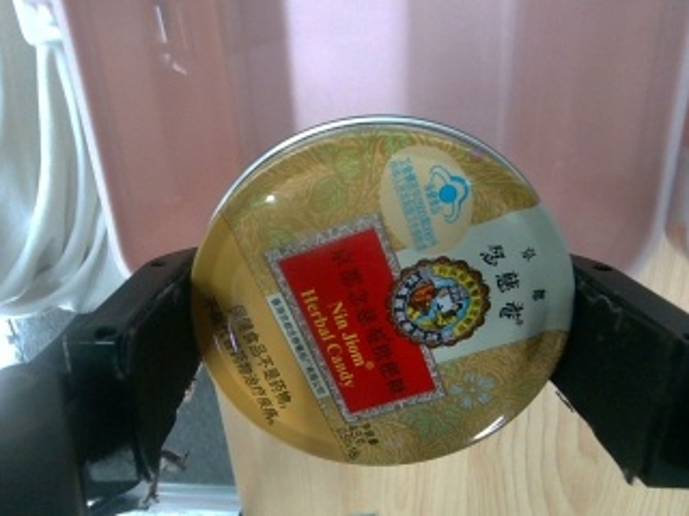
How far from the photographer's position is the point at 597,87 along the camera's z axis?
0.223 meters

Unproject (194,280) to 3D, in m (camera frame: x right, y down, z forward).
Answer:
(-0.027, 0.004, 0.082)

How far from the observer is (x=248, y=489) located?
0.354 metres

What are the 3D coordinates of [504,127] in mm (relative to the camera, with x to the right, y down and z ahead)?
(82, -66, 242)

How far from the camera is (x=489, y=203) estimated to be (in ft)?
0.251

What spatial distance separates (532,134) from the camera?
0.787ft

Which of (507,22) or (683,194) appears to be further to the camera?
(507,22)

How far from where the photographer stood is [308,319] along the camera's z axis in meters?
0.083

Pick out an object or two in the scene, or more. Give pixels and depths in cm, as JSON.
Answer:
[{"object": "round candy tin", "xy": [384, 289], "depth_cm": 8.1}]

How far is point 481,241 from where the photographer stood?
7.9 cm

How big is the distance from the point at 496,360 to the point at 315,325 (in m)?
0.033

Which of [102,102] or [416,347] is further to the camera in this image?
[102,102]

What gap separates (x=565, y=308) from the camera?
8.4cm

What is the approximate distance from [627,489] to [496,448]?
0.326 ft

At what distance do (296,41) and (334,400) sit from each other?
7.74 inches

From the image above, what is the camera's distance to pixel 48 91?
0.237 m

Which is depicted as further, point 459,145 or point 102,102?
point 102,102

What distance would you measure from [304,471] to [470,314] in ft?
1.001
